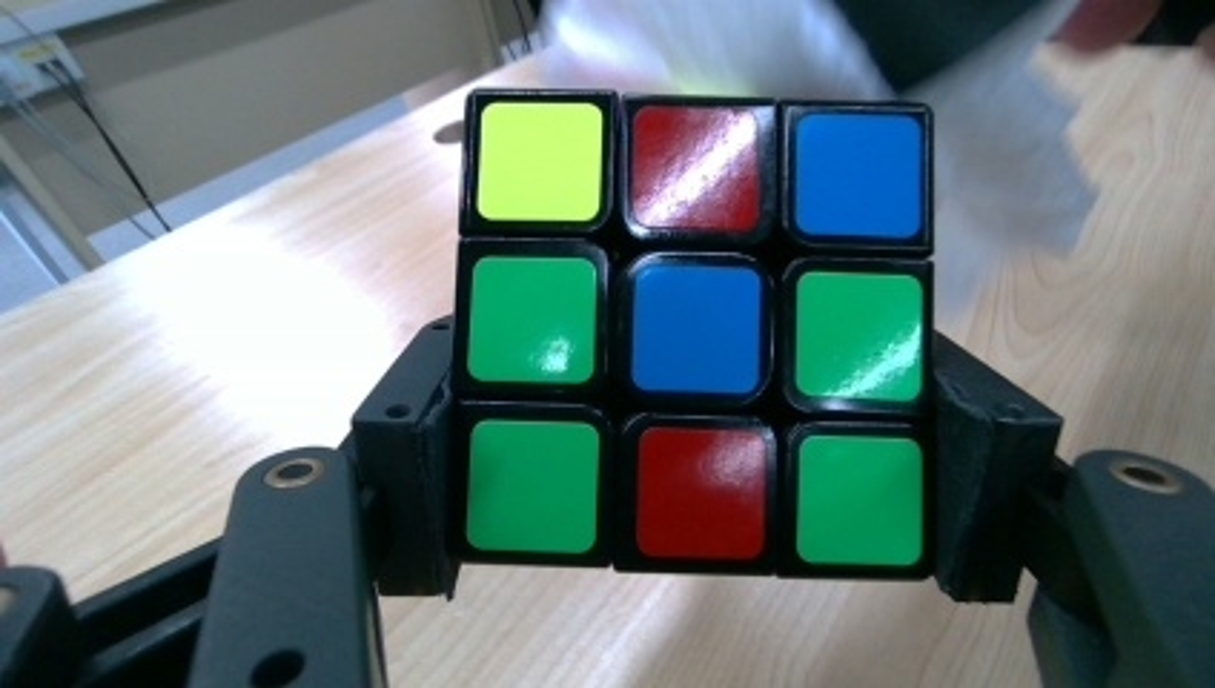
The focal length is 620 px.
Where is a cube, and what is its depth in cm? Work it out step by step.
Position in the image: (694, 328)
Edges: (453, 325), (928, 343)
Apparent span = √((928 − 453)² + (343 − 325)²) = 475 px
True span ≈ 6.2 cm
Depth = focal length × true span ÷ apparent span = 620 × 6.2 ÷ 475 = 8.1 cm
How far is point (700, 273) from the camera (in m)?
0.08
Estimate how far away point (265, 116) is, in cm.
144.7
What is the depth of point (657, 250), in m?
0.08
